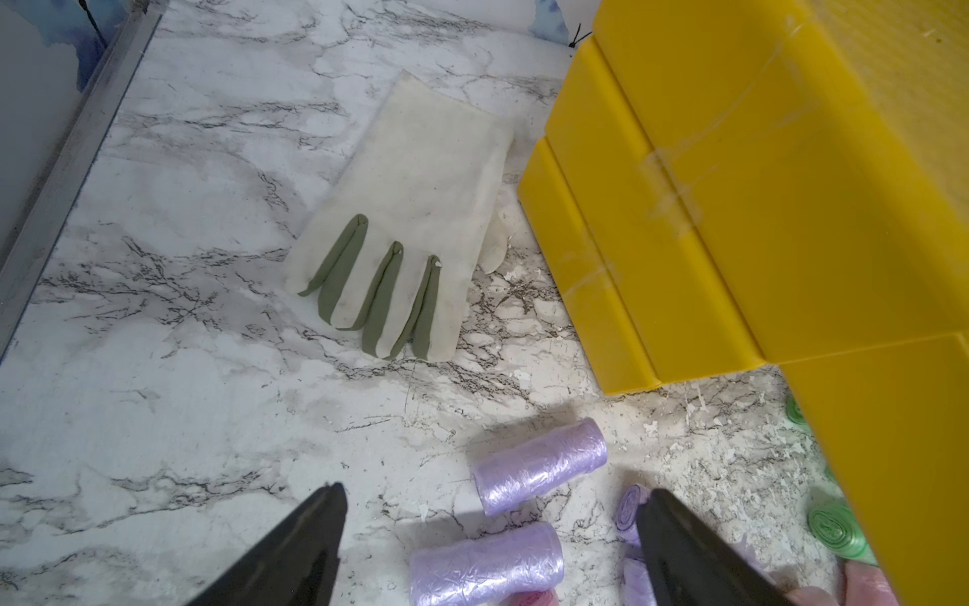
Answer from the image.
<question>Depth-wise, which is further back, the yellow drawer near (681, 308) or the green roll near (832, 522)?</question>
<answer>the green roll</answer>
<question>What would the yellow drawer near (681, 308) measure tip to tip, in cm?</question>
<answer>19.6 cm</answer>
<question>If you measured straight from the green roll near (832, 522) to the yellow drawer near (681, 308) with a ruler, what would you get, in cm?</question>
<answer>27.2 cm</answer>
